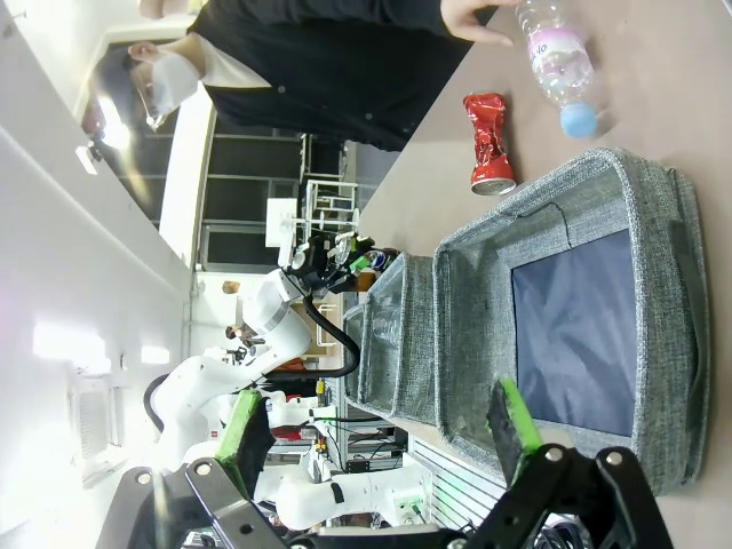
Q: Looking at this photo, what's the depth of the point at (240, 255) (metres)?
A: 5.42 metres
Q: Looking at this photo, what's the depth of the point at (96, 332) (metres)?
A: 2.67 metres
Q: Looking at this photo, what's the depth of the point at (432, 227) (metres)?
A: 0.70 metres
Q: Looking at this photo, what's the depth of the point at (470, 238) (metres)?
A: 0.41 metres
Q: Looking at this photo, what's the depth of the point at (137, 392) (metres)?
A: 3.31 metres
